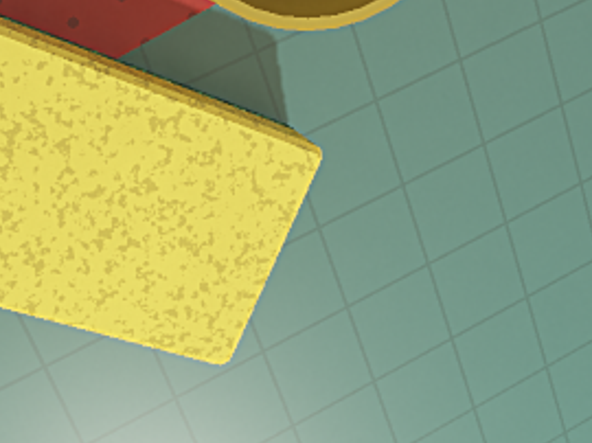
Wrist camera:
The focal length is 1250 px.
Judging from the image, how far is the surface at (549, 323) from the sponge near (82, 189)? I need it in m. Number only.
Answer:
0.198
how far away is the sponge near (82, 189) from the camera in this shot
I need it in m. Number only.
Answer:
0.347
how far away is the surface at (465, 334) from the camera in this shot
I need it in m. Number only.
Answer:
0.451
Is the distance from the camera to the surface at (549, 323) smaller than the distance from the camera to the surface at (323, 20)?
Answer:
no
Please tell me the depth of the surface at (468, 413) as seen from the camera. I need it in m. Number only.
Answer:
0.464
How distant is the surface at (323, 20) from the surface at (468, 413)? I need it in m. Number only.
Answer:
0.219
